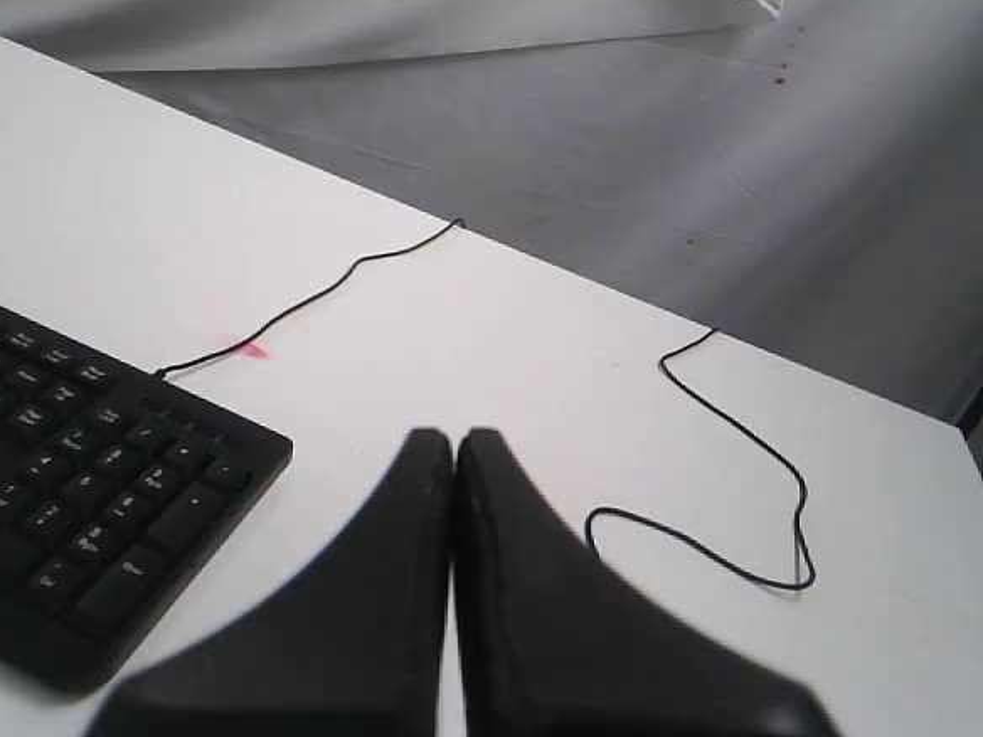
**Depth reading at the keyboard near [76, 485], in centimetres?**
Approximately 32.4 cm

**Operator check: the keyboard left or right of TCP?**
Left

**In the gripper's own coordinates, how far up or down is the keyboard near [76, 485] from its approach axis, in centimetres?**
Down by 10.7 cm

